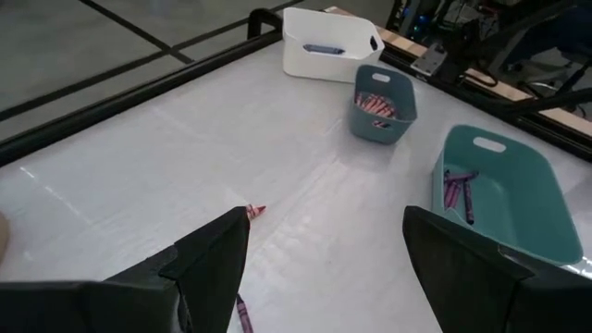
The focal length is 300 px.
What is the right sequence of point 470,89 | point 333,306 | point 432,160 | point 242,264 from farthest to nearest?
1. point 470,89
2. point 432,160
3. point 333,306
4. point 242,264

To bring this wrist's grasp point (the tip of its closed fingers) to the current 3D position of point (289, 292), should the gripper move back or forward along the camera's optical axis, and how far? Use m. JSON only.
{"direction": "forward", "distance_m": 0.219}

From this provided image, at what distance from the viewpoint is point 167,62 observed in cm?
190.3

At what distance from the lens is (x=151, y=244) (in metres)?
0.34

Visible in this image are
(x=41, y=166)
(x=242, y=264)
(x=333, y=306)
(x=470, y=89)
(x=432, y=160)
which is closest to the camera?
(x=242, y=264)

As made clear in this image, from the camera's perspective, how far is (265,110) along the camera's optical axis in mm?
535

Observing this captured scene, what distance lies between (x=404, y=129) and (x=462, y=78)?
11.88 inches

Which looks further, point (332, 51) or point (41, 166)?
point (332, 51)

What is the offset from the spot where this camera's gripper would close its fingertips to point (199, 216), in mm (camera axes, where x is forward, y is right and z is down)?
(260, -133, 40)

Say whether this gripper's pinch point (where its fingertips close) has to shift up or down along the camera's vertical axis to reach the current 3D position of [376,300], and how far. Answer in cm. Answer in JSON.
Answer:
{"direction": "down", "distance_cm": 13.0}

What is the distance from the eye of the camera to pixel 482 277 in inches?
2.64

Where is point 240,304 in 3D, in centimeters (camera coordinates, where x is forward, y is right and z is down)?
(30.7, -6.0, 14.0)

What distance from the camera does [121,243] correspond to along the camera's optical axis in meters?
0.33

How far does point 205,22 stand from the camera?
2.31 m

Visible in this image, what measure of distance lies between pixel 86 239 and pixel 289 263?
227mm

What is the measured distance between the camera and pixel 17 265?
0.30 metres

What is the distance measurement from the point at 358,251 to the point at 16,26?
2638 mm

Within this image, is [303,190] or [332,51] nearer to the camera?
[303,190]

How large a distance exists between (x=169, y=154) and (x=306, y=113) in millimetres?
246

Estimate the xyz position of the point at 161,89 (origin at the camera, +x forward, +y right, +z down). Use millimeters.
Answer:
(515, -237, -138)

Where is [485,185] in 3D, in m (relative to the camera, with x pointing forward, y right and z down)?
(0.490, 0.307, 0.027)

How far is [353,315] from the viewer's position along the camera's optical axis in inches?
12.76

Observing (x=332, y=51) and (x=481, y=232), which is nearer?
(x=481, y=232)

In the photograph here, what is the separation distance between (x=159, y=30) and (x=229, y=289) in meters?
2.49

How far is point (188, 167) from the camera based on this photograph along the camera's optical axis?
0.42 meters

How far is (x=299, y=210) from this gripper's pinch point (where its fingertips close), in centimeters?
29.7

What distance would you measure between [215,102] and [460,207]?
0.43 m
